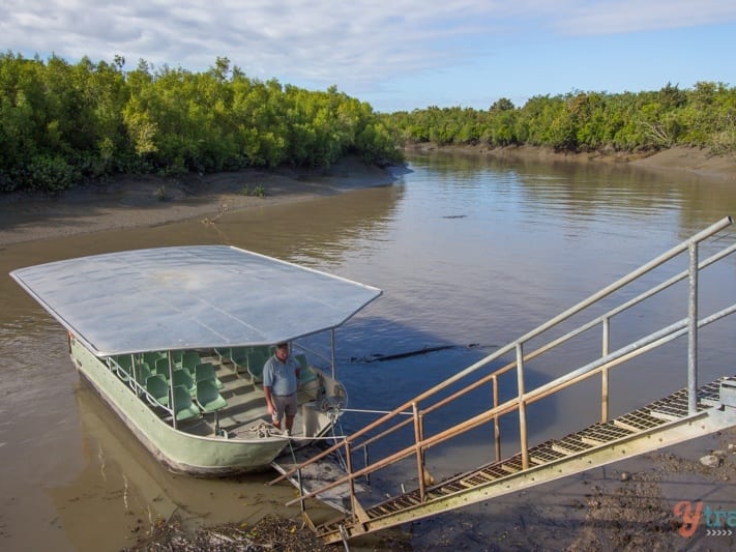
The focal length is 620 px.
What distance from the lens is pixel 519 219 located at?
3279 centimetres

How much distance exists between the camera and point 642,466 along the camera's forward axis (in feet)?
28.0

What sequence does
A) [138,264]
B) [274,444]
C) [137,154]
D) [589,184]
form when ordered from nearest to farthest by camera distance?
[274,444] < [138,264] < [137,154] < [589,184]

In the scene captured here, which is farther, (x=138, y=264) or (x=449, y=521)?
(x=138, y=264)

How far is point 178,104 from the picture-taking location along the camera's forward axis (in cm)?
3685

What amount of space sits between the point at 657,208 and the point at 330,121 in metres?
27.4

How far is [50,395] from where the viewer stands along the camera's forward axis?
38.4 feet

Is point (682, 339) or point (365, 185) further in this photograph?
point (365, 185)

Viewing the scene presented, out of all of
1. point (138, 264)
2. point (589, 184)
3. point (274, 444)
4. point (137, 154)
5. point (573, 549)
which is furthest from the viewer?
point (589, 184)

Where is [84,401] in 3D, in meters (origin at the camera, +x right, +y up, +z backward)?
(-5.24, -2.32, -11.49)

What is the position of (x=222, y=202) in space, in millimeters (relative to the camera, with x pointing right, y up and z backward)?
(-8367, 4216, -35513)

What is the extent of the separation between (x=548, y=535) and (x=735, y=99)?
2761 inches

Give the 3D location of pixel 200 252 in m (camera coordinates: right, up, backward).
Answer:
(-3.58, 0.51, -13.24)

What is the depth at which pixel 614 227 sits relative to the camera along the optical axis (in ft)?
96.6

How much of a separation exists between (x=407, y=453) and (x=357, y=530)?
1542mm

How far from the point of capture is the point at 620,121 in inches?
3045

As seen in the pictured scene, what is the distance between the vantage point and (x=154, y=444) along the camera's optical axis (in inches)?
351

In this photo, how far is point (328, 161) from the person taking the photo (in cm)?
4929

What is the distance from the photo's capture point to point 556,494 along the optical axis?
7970mm

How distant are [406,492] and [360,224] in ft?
80.6

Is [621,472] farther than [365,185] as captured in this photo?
No

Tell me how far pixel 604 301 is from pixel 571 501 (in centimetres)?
1032

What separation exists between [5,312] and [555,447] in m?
15.8
